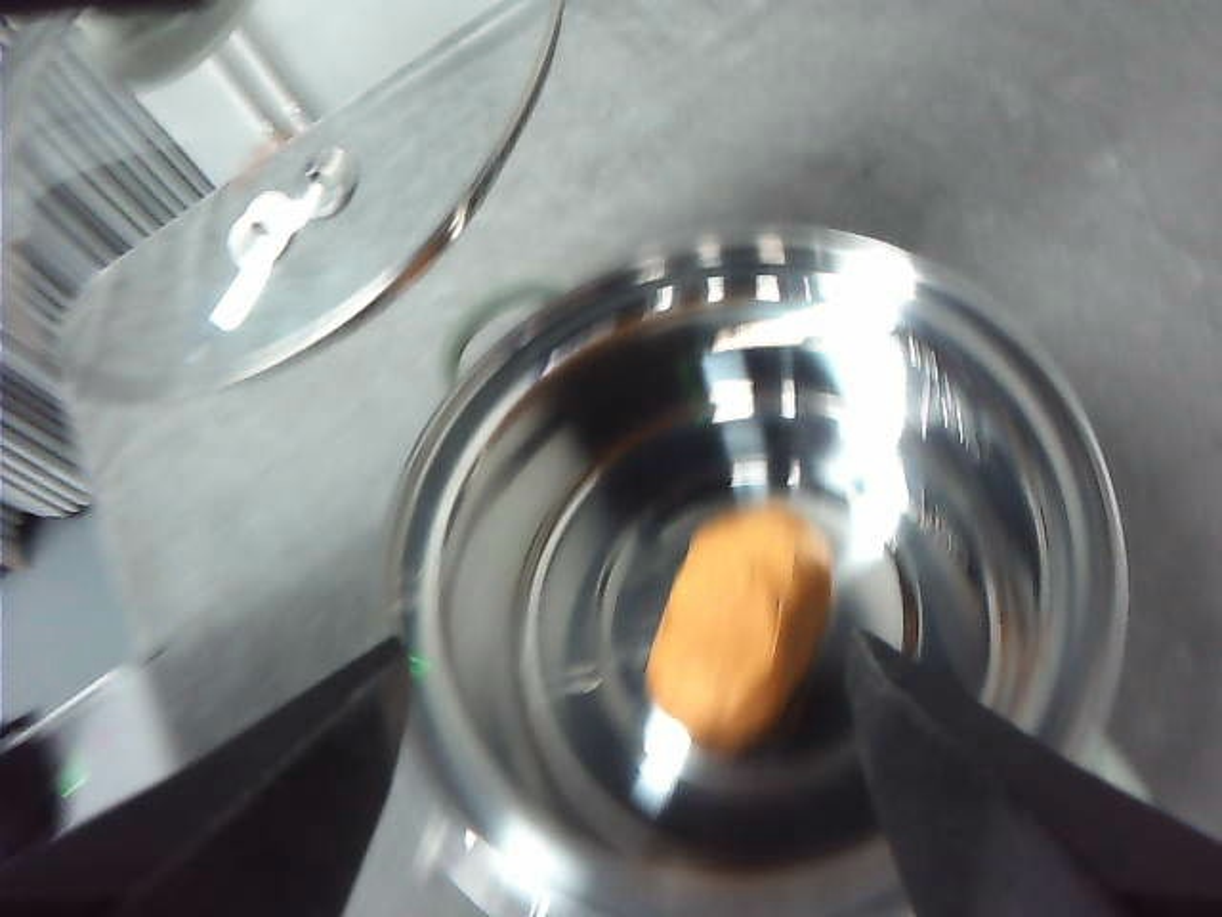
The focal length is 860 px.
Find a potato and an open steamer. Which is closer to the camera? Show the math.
Potato: pixel (743, 619), depth ≈ 29.6 cm
Open steamer: pixel (554, 554), depth ≈ 38.5 cm
Depths: 29.6 < 38.5
Closer to the camera: potato
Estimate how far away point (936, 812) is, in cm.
9.7
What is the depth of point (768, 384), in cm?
36.3
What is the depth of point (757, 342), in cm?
34.7
